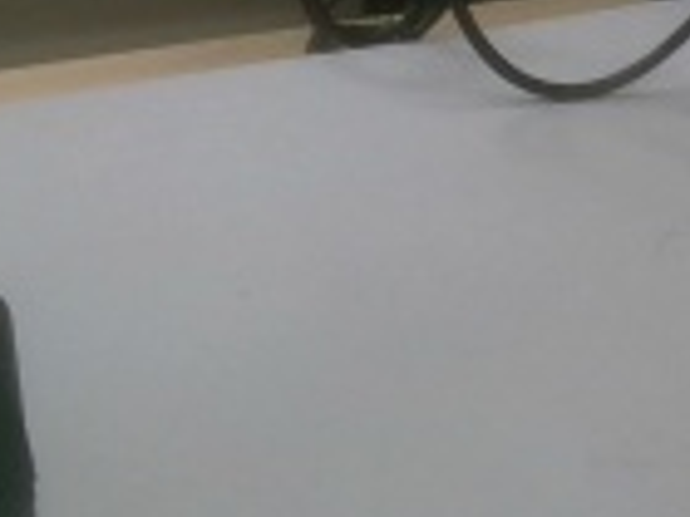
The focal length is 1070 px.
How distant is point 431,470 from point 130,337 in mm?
92

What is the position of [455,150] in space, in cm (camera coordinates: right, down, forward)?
(4.4, -4.2, 41.7)

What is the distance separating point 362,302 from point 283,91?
0.18 m

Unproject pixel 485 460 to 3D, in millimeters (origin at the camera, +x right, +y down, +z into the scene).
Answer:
(33, 47, 247)

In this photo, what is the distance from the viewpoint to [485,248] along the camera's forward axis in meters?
0.34

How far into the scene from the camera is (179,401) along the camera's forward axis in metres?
0.26

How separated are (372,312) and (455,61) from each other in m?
0.25

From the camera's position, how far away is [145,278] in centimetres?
31.6

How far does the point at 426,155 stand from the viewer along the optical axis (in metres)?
0.41

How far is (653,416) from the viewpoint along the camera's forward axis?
0.870 feet

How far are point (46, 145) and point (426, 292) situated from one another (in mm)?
164

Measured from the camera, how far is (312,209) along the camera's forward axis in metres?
0.36

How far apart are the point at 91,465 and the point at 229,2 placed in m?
1.59

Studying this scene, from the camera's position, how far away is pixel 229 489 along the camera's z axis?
23.4cm

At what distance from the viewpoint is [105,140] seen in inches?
16.08

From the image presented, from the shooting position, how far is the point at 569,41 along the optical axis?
56.8cm

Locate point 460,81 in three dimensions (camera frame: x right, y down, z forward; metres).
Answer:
(0.054, -0.081, 0.490)

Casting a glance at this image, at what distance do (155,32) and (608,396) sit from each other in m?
1.51
